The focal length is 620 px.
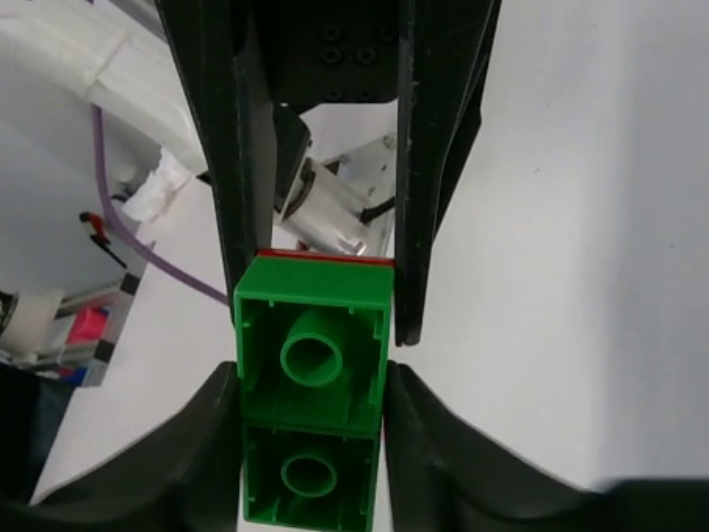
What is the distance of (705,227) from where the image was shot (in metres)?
0.352

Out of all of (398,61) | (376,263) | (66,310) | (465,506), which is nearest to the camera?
(465,506)

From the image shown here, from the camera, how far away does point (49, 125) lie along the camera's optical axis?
4.018ft

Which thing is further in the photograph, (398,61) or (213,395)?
(398,61)

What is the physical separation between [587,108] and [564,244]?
112 millimetres

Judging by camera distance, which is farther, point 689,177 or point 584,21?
point 584,21

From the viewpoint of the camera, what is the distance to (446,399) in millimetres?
422

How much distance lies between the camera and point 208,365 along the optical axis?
0.665 m

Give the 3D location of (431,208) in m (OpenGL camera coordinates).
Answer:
(0.017, 0.012, -0.137)

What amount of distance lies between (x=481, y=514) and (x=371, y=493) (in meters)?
0.086

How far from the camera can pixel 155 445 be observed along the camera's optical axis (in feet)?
0.298

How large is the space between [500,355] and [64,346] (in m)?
0.814

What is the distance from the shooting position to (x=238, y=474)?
0.120 m

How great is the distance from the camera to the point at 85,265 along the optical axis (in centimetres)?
177.1

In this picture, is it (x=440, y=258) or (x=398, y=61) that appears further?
(x=440, y=258)

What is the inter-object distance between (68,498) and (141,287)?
892 mm

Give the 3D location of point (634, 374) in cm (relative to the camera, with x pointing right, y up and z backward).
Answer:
(15.3, -6.0, -34.1)

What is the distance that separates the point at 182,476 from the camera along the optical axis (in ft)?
0.255

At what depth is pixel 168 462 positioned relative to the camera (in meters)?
0.084

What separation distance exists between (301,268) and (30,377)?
1.091 meters

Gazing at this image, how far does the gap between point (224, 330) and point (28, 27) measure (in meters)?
0.367

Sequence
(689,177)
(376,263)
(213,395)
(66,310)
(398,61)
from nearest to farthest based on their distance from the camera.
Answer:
(213,395)
(376,263)
(398,61)
(689,177)
(66,310)

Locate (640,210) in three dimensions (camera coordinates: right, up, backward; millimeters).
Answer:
(175, 34, -386)
